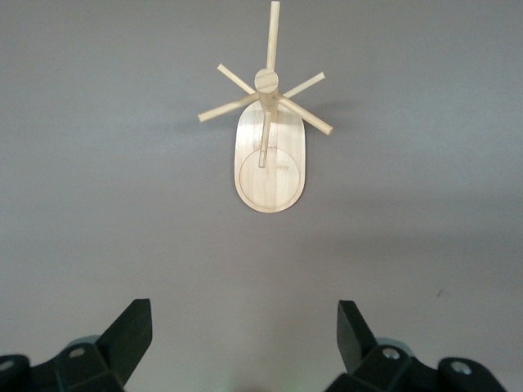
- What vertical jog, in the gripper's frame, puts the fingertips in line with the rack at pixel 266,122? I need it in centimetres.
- 14.8 centimetres up.
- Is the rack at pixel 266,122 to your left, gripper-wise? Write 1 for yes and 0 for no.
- 0
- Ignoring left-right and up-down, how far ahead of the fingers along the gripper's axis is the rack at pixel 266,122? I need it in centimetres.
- 31.0 centimetres.
